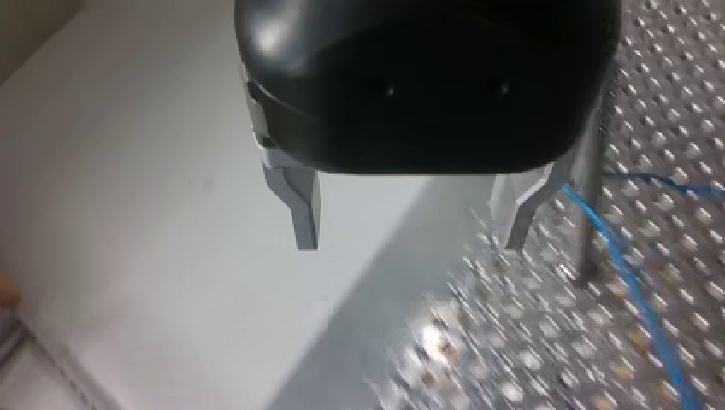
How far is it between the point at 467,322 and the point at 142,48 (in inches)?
72.42

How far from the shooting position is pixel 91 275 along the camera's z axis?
1.344 meters

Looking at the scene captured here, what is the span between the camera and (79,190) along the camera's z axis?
1525 mm

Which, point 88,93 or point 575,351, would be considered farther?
point 88,93

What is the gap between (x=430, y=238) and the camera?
13.16 inches

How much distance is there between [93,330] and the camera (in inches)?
49.33

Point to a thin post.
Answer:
(589, 219)

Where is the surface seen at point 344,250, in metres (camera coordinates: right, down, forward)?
(-0.054, 0.065, 1.160)

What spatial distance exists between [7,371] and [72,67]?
111.5 centimetres

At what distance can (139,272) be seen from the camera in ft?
4.292

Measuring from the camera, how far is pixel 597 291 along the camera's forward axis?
28.8 cm

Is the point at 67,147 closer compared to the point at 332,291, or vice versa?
the point at 332,291

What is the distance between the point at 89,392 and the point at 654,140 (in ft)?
4.081

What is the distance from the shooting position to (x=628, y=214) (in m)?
0.305

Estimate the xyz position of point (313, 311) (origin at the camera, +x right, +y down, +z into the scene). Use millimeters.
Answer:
(-117, 194, 1112)

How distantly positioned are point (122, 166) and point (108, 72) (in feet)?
1.527

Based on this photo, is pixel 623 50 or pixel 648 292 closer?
pixel 648 292

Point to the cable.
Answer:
[636, 289]

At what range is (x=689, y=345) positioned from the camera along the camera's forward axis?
0.860ft
